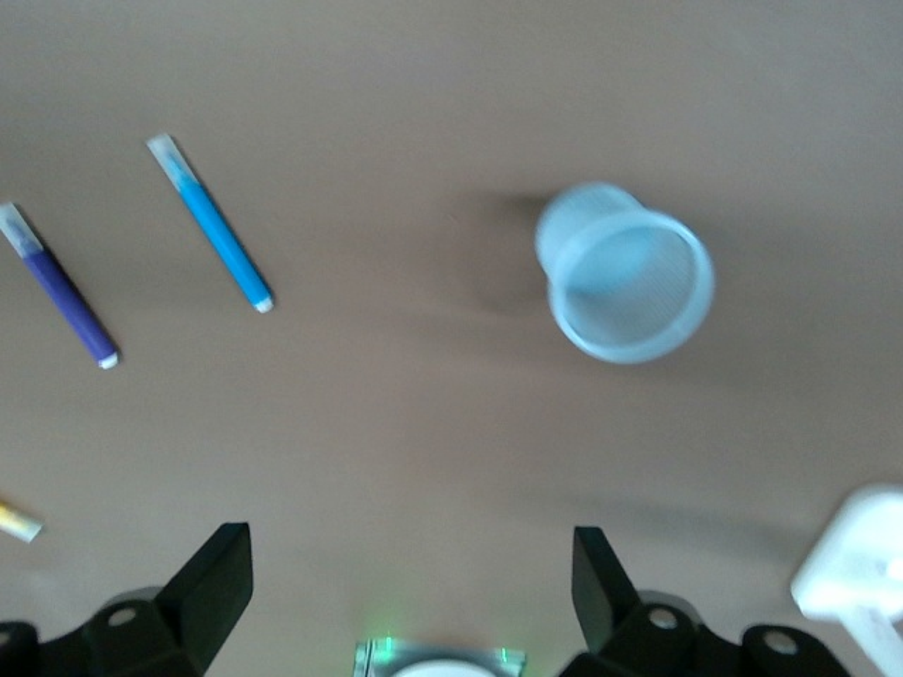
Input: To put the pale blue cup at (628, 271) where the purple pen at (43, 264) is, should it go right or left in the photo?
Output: left
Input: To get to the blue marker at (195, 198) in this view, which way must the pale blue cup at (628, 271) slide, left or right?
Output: left
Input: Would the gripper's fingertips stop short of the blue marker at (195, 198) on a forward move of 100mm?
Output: yes
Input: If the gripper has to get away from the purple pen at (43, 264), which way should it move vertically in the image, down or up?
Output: down
